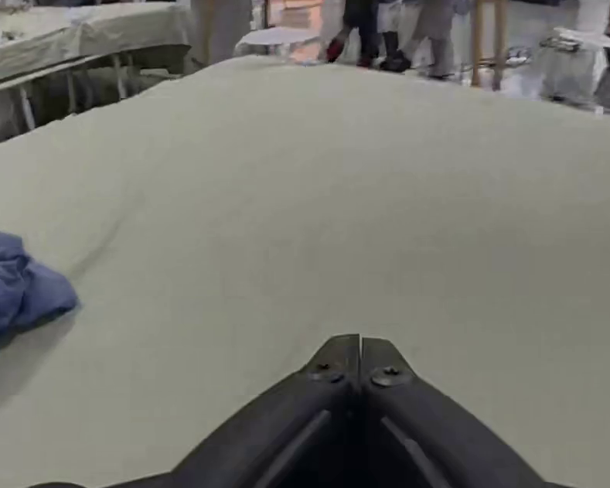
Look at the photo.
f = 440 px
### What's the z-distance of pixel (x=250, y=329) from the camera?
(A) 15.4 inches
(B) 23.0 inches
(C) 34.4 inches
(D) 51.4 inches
(A) 15.4 inches

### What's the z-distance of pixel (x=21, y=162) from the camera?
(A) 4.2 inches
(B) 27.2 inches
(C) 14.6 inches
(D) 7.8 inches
(B) 27.2 inches

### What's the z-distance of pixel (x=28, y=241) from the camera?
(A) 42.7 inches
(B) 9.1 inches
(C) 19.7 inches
(C) 19.7 inches

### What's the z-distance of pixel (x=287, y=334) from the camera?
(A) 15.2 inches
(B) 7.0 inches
(A) 15.2 inches

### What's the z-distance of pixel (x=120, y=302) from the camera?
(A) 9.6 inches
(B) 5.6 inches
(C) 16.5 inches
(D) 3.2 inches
(C) 16.5 inches

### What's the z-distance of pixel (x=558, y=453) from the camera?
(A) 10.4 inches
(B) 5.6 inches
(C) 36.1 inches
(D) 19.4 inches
(A) 10.4 inches

